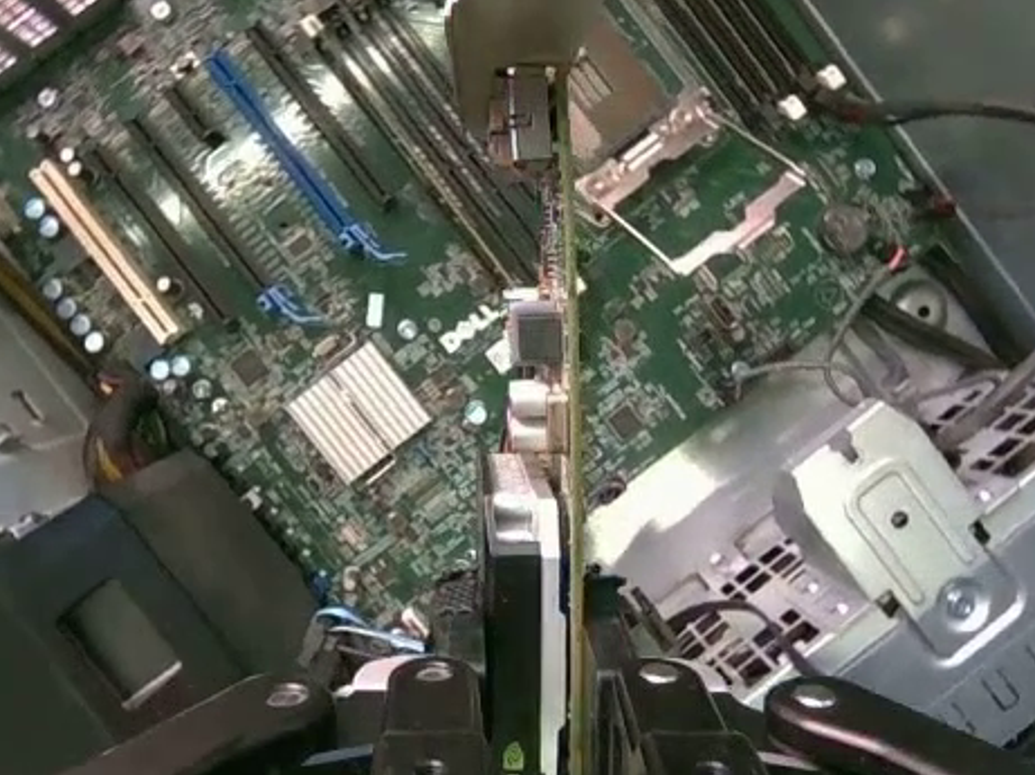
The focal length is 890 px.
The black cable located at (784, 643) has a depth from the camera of 29.9 cm.
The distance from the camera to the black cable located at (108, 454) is 29.8 cm.
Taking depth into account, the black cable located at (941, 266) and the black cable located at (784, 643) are 19.3 cm apart.
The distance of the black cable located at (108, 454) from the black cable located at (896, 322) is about 32.8 cm.
